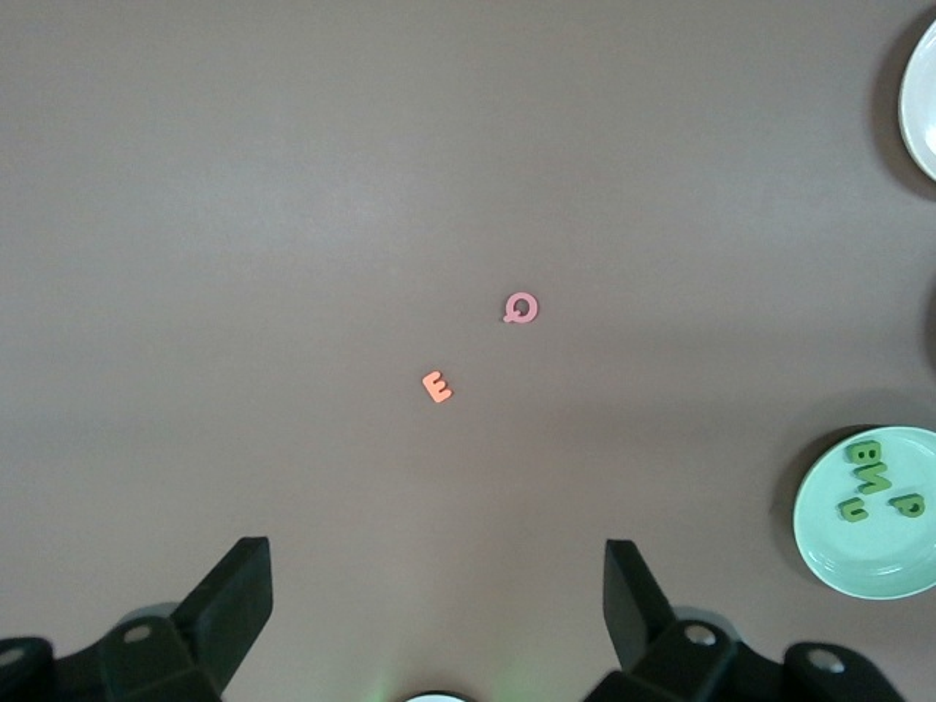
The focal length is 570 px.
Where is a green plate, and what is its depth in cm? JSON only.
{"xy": [866, 500], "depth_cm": 62.3}
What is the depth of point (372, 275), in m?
0.608
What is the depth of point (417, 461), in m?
0.642
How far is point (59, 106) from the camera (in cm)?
59.0
